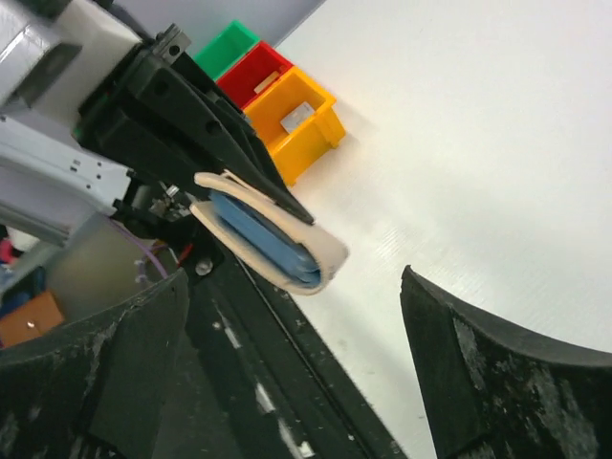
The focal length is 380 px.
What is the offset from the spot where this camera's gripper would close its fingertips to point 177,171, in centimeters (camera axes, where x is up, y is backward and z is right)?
(5.3, -5.9, -6.7)

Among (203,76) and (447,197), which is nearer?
(203,76)

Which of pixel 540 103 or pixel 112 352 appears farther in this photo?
pixel 540 103

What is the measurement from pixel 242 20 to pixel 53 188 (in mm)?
516

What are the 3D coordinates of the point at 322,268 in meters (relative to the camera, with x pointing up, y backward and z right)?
(-0.016, -0.162, 0.006)

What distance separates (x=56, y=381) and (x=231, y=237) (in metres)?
0.109

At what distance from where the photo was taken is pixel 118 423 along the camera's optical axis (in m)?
0.093

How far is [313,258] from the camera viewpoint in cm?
16.7

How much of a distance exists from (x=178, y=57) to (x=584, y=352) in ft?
0.704

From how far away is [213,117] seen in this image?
0.201 m

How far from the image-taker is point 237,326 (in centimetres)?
52.4

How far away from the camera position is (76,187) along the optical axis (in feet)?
1.573

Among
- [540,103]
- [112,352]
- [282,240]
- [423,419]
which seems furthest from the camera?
[540,103]

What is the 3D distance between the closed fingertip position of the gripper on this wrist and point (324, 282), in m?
0.021

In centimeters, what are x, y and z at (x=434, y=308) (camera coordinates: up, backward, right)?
(-2.2, -10.8, 3.6)

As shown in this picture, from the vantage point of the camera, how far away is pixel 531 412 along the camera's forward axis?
62mm

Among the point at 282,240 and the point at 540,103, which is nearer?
the point at 282,240

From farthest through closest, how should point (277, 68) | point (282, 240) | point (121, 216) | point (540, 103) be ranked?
point (277, 68)
point (121, 216)
point (540, 103)
point (282, 240)

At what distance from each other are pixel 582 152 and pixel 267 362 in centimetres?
45.0

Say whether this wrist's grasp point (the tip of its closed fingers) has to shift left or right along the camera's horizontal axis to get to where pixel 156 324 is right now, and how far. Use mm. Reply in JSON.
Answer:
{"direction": "left", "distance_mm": 41}

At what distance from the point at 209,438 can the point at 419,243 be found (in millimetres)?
360

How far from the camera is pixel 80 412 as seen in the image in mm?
78

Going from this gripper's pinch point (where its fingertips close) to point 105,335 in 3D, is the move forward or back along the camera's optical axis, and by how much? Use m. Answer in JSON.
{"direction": "back", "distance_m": 0.061}

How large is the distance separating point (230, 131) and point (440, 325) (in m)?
0.181

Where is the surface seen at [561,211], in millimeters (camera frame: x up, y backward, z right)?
(21, -404, 275)

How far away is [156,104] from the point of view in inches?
7.31

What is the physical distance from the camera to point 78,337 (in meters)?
0.085
